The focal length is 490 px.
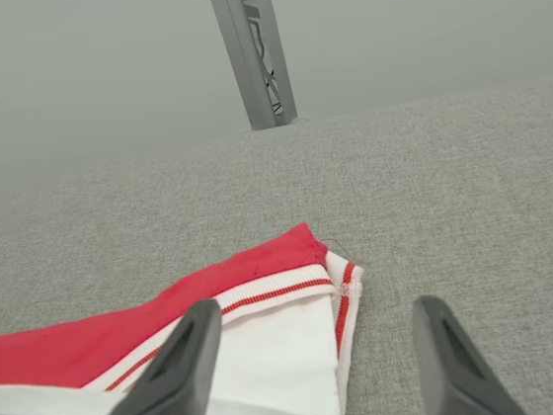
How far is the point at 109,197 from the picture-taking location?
33.4cm

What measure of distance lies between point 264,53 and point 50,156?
33.0cm

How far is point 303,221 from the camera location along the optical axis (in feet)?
0.838

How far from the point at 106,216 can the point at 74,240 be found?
25 millimetres

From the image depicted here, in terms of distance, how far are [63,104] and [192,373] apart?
648mm

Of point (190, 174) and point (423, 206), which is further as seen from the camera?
point (190, 174)

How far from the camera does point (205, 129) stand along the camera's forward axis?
66.9 cm

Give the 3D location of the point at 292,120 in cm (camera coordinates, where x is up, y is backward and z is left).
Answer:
(11.5, -65.5, -2.2)

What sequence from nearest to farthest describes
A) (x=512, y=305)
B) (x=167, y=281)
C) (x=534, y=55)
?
1. (x=512, y=305)
2. (x=167, y=281)
3. (x=534, y=55)

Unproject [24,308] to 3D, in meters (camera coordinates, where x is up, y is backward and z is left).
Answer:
(-0.051, -0.250, 0.126)

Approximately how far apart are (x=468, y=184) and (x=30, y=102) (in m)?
0.593

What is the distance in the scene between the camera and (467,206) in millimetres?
237

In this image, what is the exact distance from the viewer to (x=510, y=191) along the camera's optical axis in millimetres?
240

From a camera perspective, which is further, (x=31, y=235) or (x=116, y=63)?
(x=116, y=63)

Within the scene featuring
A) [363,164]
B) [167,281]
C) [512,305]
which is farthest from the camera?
[363,164]

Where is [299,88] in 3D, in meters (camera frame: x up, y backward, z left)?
(0.152, -0.637, -0.030)

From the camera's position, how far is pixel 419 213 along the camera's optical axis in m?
0.240

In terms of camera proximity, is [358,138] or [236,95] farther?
[236,95]

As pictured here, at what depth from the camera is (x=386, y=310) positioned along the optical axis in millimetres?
195

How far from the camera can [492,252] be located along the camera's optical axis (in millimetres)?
208

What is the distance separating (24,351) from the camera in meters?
0.216

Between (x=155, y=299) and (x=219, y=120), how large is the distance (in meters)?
0.464

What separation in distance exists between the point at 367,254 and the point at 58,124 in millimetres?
571
